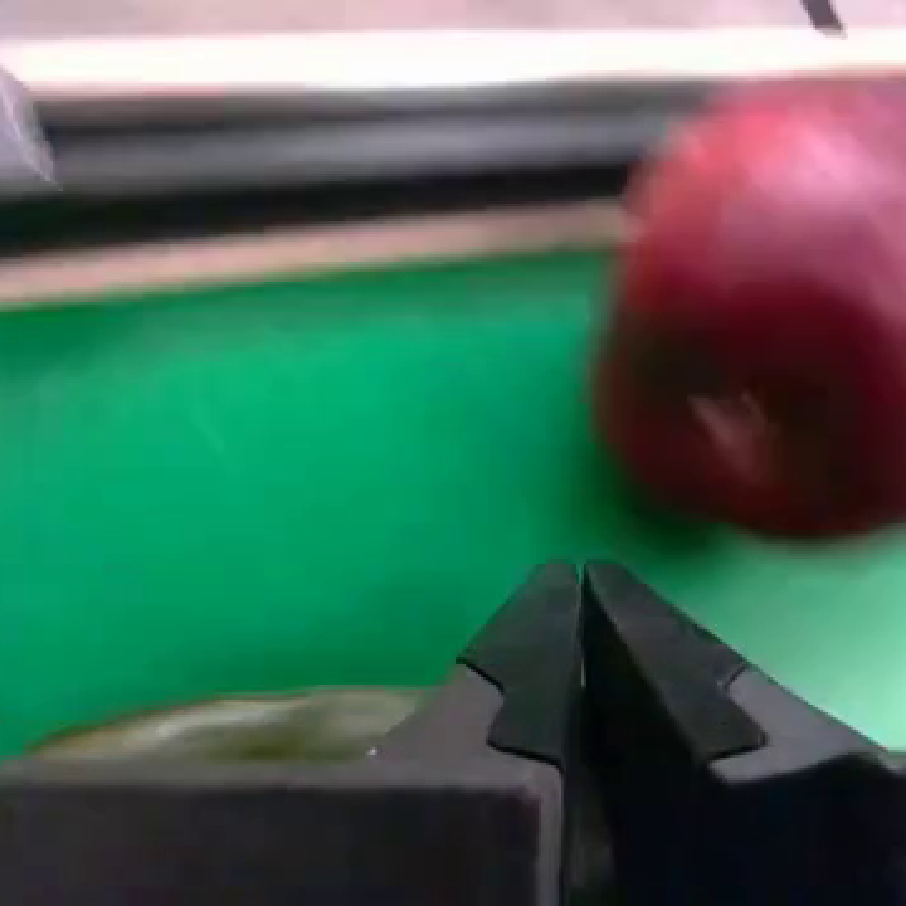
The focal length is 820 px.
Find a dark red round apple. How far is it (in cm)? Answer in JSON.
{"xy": [834, 353], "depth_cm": 10.5}
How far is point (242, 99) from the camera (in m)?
0.142
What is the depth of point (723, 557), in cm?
14.6
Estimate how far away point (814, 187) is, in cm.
10.4
